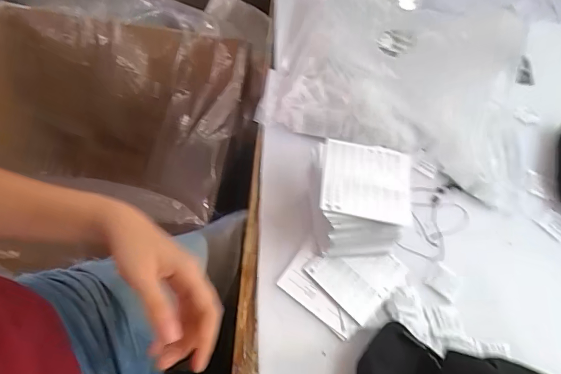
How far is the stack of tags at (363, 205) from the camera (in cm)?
47.7
